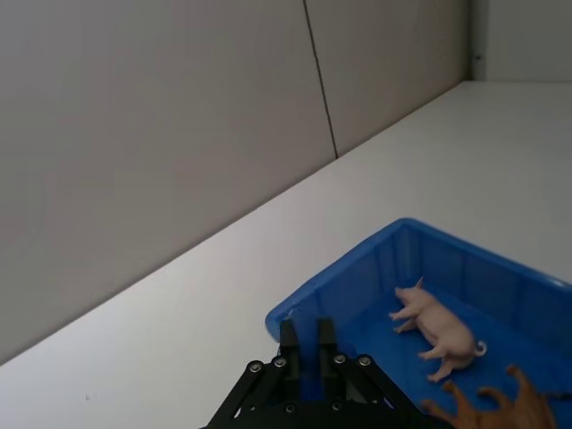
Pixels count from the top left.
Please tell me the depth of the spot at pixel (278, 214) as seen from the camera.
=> approx. 54.2 centimeters
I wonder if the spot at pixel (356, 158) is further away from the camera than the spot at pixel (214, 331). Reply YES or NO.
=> YES
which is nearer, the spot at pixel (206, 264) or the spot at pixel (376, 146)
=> the spot at pixel (206, 264)
